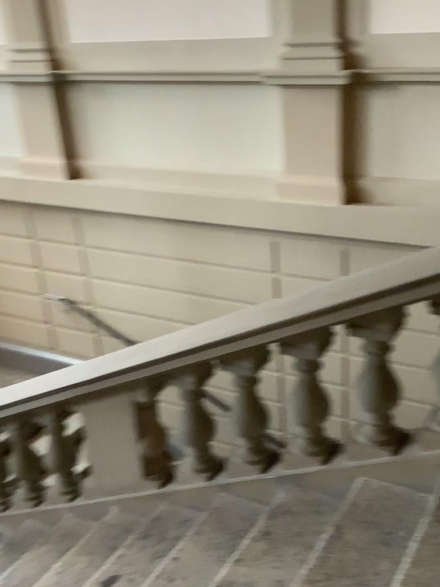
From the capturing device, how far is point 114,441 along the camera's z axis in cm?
359

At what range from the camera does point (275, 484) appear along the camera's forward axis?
10.0 ft

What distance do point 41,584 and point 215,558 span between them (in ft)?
3.13

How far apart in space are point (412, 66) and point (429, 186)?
2.65ft

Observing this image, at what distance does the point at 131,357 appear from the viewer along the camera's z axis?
3.29 meters

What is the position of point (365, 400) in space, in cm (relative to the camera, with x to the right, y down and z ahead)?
(55, 41, 266)

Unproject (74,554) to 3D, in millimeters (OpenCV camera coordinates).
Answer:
(-706, 1271, 3446)

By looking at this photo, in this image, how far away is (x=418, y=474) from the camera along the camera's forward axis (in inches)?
104

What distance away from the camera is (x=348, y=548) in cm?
242

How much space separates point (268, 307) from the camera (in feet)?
9.56

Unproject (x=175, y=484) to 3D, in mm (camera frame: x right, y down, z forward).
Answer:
(-220, 935, 3457)

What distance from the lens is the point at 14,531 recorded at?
13.4ft

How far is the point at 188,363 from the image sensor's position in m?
3.02

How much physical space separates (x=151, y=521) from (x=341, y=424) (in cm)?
116

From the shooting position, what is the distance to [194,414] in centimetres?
323
